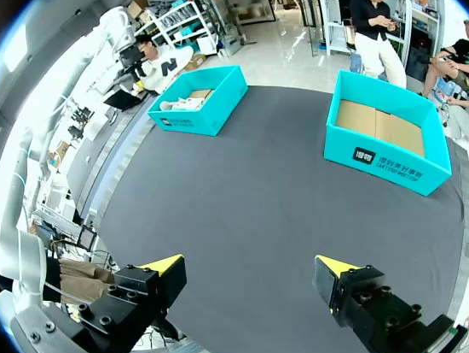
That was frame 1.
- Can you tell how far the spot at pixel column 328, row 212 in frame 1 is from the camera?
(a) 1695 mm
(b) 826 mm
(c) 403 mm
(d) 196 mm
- (c)
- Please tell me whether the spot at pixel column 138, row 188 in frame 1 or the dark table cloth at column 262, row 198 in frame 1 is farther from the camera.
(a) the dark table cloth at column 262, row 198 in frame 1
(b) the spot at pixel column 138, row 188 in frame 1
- (b)
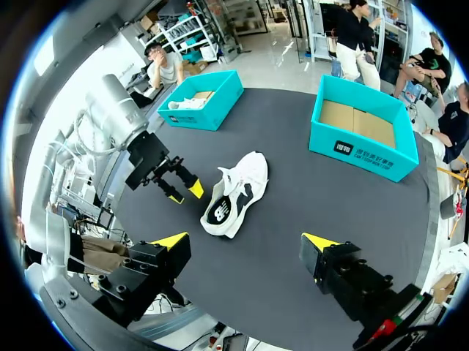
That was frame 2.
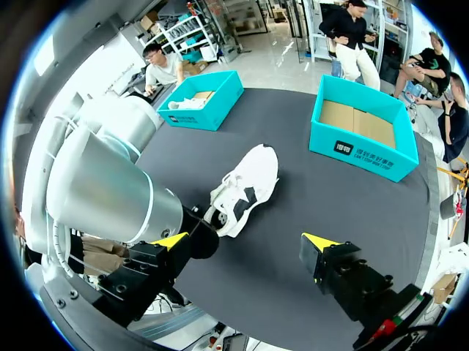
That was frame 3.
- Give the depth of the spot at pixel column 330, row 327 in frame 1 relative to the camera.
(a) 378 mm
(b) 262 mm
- (b)
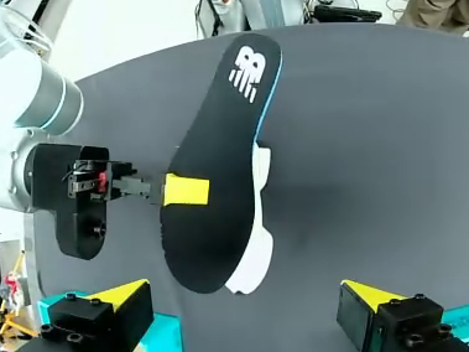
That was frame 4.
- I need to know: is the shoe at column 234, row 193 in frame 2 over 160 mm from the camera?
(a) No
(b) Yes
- (b)
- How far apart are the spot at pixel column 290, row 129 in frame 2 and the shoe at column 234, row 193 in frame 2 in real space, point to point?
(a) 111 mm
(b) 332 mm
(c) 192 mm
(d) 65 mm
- (b)
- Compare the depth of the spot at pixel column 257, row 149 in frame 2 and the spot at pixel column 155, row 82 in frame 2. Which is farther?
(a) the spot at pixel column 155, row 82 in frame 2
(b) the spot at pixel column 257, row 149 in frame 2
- (a)
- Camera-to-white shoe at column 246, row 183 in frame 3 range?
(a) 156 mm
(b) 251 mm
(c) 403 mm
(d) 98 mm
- (c)
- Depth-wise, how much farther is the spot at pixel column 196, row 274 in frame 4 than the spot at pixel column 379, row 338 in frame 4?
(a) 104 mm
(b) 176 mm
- (b)
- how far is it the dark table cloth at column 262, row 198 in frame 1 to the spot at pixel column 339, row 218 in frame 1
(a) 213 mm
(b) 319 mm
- (a)
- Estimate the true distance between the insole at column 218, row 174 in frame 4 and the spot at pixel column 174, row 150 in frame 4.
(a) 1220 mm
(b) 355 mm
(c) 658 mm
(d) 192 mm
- (b)
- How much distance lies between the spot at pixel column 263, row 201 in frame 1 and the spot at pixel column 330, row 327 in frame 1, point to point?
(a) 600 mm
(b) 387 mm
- (b)
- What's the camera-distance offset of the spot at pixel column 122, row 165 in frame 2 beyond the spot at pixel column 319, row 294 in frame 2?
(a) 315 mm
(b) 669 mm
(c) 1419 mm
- (b)
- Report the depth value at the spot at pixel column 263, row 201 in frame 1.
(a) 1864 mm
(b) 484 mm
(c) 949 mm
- (b)
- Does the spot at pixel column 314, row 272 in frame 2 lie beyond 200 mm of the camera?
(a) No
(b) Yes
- (a)
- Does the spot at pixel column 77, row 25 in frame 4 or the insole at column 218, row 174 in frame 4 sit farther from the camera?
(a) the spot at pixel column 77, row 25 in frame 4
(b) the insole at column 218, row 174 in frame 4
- (a)
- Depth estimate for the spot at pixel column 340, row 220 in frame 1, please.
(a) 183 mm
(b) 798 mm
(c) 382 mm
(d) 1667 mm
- (c)
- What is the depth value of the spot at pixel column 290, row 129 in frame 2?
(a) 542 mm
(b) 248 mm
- (a)
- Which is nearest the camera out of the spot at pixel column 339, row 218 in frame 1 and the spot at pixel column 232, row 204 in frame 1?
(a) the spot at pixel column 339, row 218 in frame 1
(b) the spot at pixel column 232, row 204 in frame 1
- (a)
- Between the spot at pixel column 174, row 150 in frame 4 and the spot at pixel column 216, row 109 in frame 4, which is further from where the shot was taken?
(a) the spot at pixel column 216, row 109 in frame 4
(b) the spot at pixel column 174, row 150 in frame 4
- (b)
